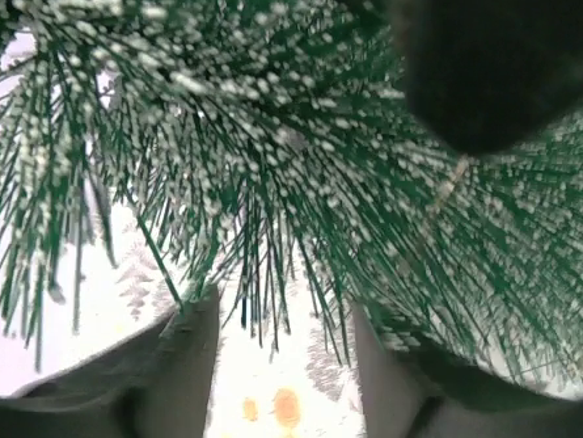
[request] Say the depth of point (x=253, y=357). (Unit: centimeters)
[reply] roughly 42.1 centimeters
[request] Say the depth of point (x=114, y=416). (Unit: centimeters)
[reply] roughly 6.7 centimeters
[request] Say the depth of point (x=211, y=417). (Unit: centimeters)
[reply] roughly 43.6 centimeters
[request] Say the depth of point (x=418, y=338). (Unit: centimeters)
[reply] roughly 10.3 centimeters
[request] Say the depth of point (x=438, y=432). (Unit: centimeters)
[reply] roughly 7.1 centimeters
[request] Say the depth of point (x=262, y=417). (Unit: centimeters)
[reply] roughly 40.2 centimeters
